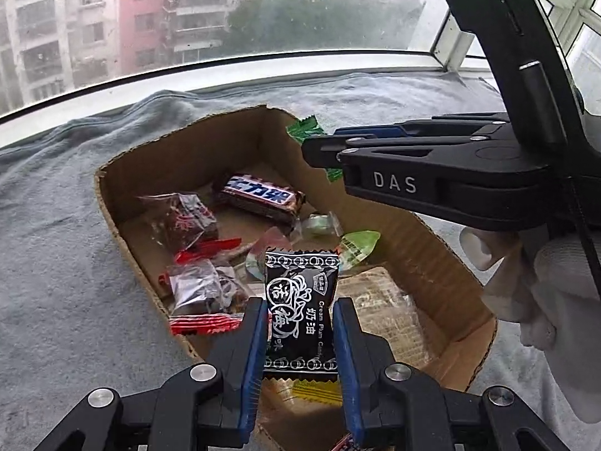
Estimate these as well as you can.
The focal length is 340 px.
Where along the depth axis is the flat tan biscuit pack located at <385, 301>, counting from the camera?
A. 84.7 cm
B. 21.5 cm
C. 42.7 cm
B. 21.5 cm
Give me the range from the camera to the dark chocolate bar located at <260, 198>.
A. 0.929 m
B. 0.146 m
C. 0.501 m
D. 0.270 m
D. 0.270 m
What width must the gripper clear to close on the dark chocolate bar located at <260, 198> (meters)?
0.028 m
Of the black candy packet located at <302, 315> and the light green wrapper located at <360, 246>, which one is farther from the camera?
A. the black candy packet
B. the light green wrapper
B. the light green wrapper
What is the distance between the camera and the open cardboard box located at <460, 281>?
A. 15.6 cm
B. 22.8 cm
B. 22.8 cm
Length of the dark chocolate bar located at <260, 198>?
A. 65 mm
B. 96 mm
A. 65 mm
